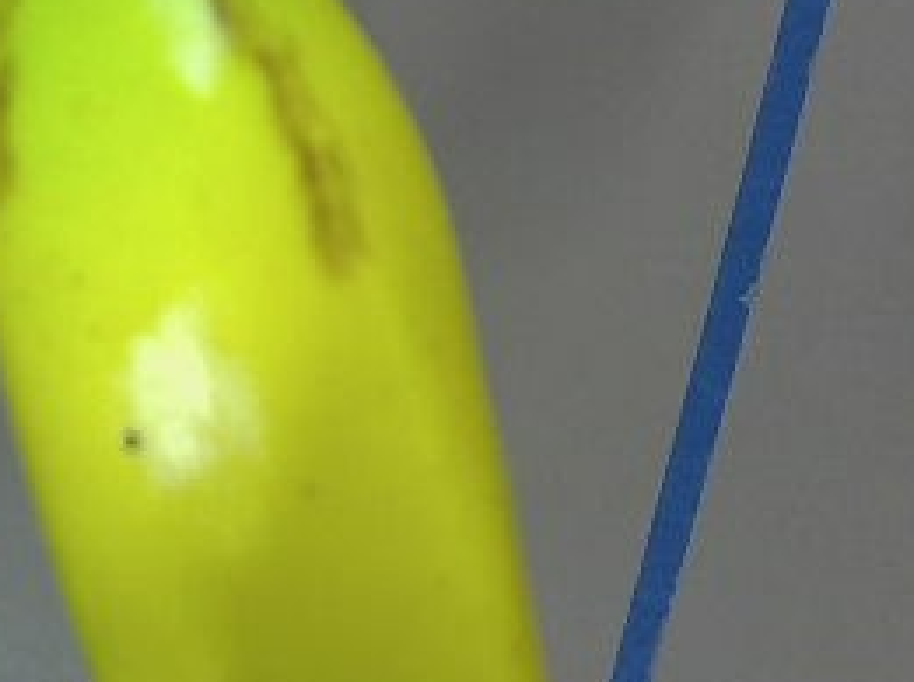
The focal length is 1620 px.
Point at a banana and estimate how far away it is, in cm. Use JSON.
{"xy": [236, 341], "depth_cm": 11.1}
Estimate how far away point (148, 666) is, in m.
0.118
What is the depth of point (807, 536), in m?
0.385
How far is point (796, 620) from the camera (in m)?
0.387
